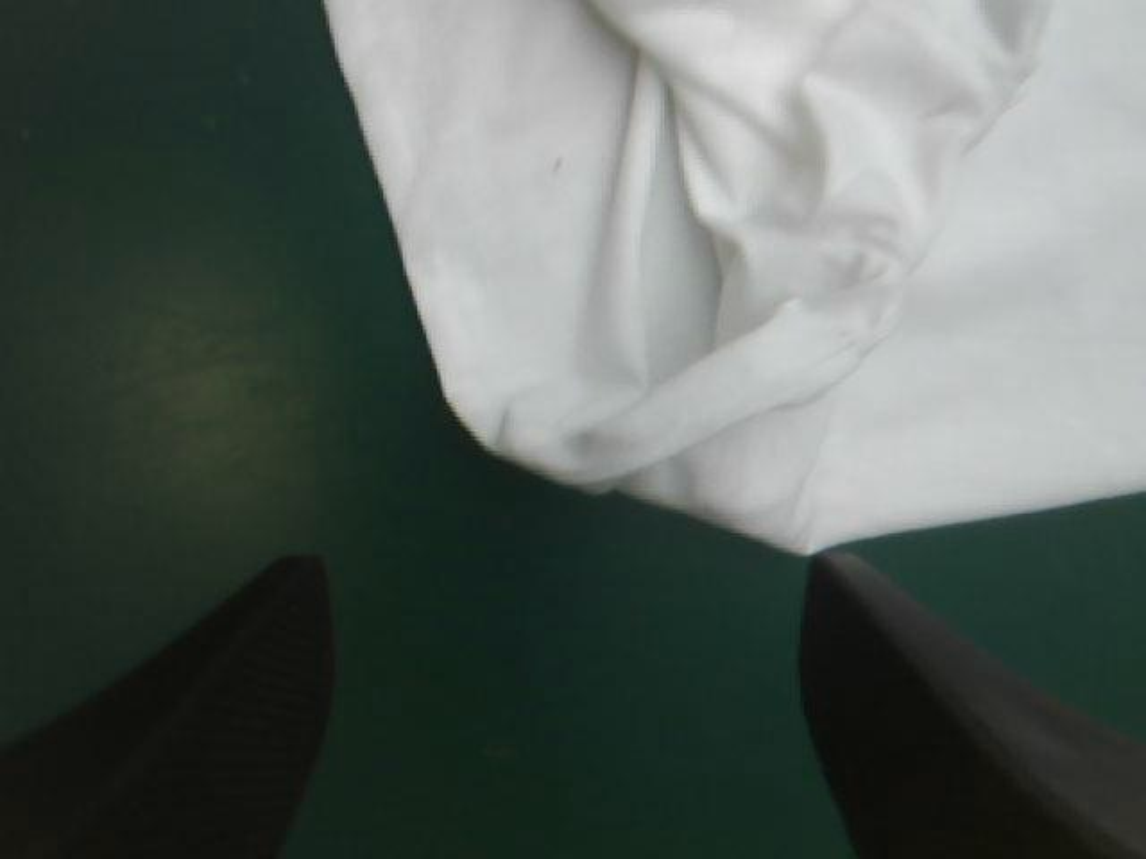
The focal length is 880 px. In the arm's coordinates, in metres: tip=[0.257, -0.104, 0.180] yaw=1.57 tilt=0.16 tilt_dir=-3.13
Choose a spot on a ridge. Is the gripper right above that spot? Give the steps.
Ridge: at (770, 351)
Going straight down, the gripper lands at: (571, 453)
Error right in the image ≈ 0.049 m
Error up in the image ≈ 0.019 m
Image right, in the arm's axes = (cos(yaw), sin(yaw)) = (cos(1.57), sin(1.57)) = (0.001, 1.000)
Image up, in the arm's axes = (-sin(yaw), cos(yaw)) = (-1.000, 0.001)
Move = error right · image right + error up · image up = 0.049 · (0.001, 1.000) + 0.019 · (-1.000, 0.001) = (-0.019, 0.049) m
Target = tip + move = (0.257, -0.104) + (-0.019, 0.049) = (0.238, -0.055) m
Distance to move = √((-0.019)² + 0.049²) = 0.053 m
Lined up (within 0.02 m)? 0.053 ≥ 0.02, so no
